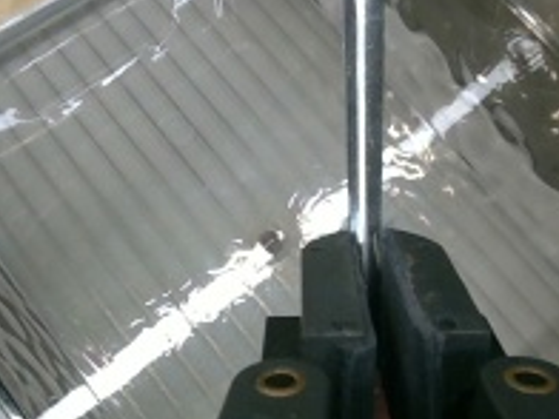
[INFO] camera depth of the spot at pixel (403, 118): 23.0 cm
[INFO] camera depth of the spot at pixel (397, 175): 22.2 cm
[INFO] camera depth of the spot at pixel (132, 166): 22.2 cm
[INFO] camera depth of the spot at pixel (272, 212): 21.6 cm
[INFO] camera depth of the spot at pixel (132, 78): 23.4 cm
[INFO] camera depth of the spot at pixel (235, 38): 24.1 cm
